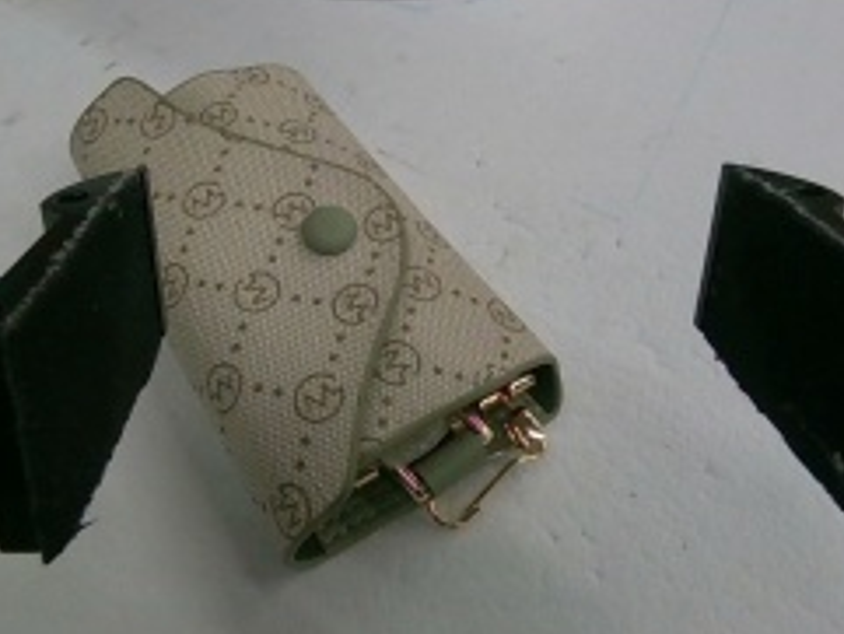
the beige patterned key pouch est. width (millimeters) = 54
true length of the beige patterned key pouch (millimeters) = 110
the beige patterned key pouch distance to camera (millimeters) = 126
